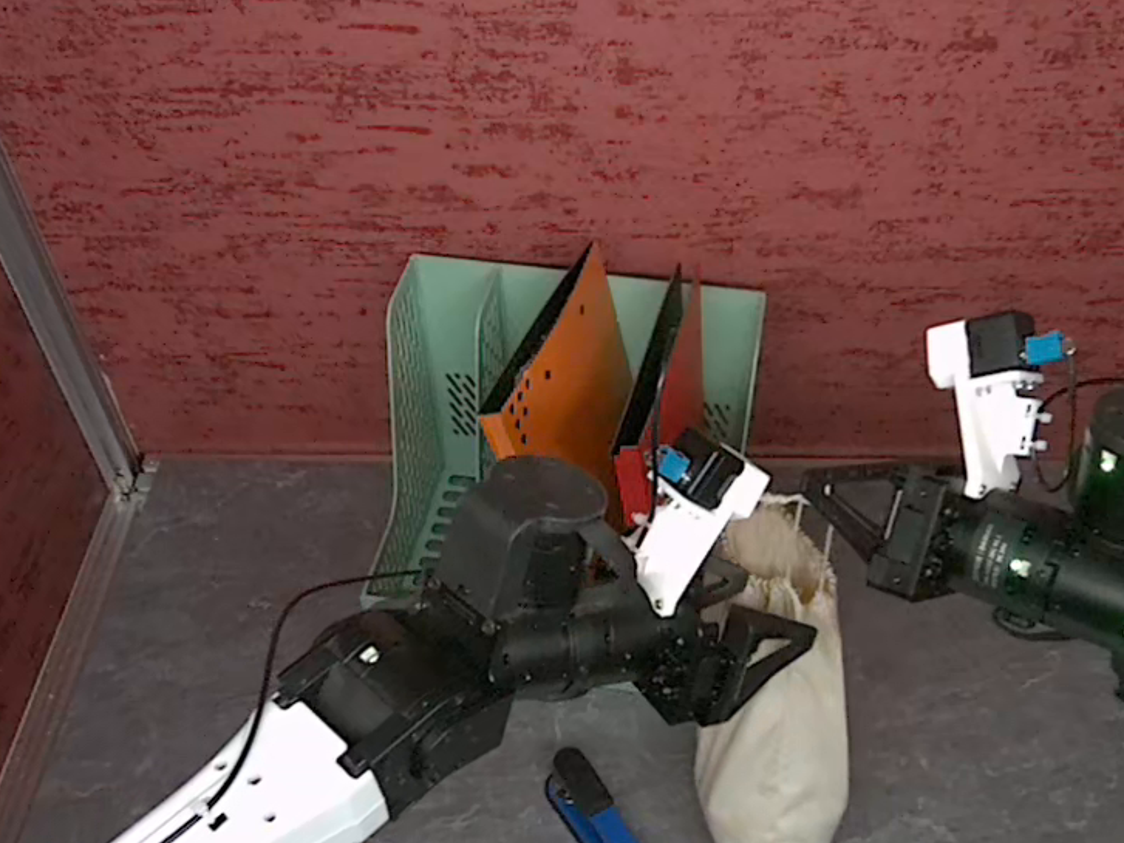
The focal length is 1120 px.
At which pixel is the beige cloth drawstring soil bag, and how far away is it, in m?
(773, 764), 0.806 m
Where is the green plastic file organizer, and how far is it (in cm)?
(455, 327), 105.2 cm
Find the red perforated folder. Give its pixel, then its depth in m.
(668, 406), 0.837 m
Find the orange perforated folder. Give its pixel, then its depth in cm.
(575, 384), 95.6 cm
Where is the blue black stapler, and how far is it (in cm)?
(603, 832), 91.3 cm
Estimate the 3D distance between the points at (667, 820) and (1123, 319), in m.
0.677
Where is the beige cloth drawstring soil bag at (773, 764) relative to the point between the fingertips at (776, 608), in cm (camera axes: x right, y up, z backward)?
1.9, -11.7, -14.0
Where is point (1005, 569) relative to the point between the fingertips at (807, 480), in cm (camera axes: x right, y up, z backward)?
7.9, -5.1, 9.6
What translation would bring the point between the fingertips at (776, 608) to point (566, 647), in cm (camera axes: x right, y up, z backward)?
-12.1, -1.6, 10.5
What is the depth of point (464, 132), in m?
0.962
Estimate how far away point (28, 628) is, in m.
1.091
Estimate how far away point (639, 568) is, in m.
0.613
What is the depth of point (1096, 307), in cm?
110.9
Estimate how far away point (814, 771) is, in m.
0.812
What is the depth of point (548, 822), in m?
0.962
